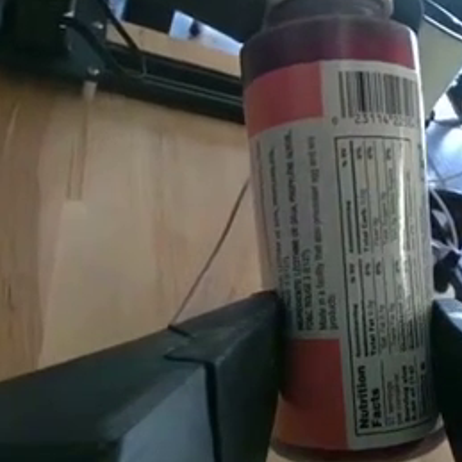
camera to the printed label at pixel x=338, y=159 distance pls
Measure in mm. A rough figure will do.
97
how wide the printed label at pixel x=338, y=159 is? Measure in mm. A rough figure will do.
30
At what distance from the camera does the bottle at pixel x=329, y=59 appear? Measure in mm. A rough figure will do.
97
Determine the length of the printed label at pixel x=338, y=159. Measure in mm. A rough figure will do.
64
